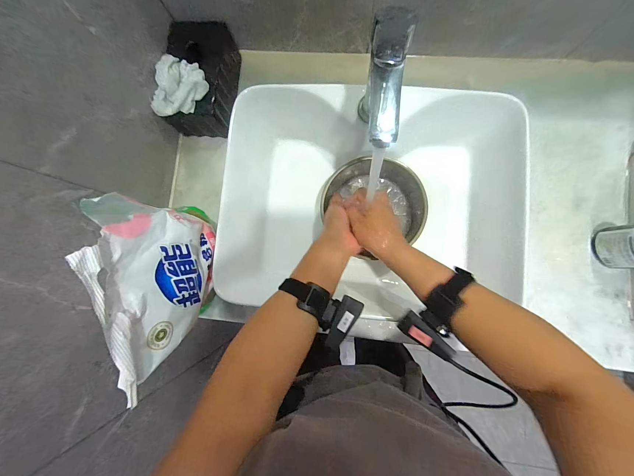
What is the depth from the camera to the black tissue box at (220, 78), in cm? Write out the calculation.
Edge pixels: (204, 20), (202, 136)
Physical size parallel to the image plane ≈ 23.8 cm
Size in the image = √((204 - 202)² + (136 - 20)²) = 116 px
Focal length ≈ 280 px
Depth = focal length × physical size / size in the image = 280 × 23.8 / 116 = 57.4 cm
